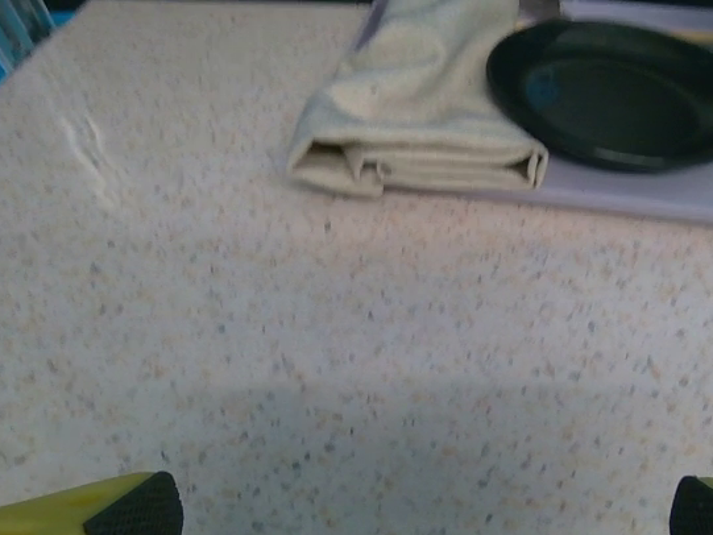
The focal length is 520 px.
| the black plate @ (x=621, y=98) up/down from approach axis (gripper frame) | up: 51 mm |
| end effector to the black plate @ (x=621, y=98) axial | 252 mm |
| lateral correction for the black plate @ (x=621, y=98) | right |
